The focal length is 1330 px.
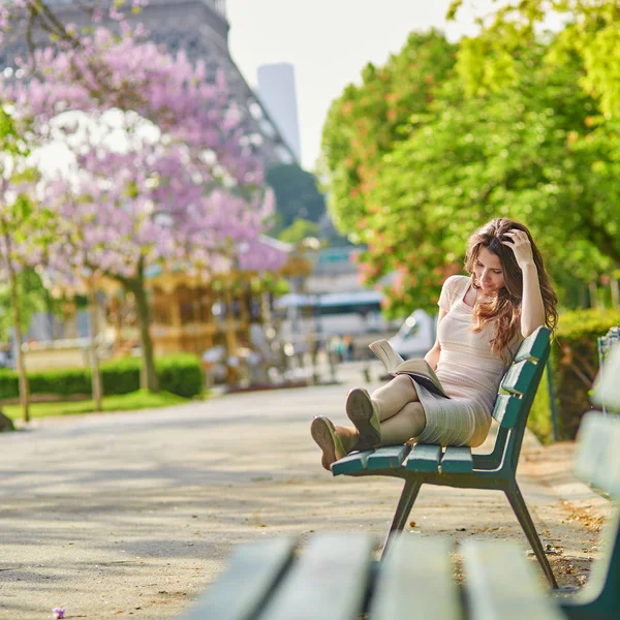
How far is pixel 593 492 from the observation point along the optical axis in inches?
308

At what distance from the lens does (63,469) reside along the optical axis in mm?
11664

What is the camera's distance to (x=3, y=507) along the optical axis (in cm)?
863

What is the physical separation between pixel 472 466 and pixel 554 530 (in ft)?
6.92

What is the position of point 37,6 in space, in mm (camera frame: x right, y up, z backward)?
(-3491, 3888, -17109)

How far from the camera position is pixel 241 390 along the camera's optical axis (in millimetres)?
32656

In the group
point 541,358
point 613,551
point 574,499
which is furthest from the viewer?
point 574,499

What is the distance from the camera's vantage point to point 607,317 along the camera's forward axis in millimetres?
10969

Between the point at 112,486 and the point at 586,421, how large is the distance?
19.7ft

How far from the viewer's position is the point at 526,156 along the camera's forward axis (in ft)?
74.7

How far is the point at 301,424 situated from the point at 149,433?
192 cm

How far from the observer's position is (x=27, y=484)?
10.4m

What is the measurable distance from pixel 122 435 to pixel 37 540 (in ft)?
32.1

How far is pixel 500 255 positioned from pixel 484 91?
1116 centimetres

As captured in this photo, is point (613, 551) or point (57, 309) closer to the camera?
point (613, 551)

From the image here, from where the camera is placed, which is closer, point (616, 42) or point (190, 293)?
point (616, 42)

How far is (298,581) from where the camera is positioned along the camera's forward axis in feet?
7.95

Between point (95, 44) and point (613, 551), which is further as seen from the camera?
point (95, 44)

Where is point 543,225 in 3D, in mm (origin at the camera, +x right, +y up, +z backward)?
(3827, 1383, -21922)

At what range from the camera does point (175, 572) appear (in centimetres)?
560

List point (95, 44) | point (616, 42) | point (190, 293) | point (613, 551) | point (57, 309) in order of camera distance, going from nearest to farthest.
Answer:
point (613, 551)
point (616, 42)
point (95, 44)
point (190, 293)
point (57, 309)

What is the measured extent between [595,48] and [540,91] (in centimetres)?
1076

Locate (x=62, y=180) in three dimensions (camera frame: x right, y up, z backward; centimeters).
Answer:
(-518, 271, -2792)
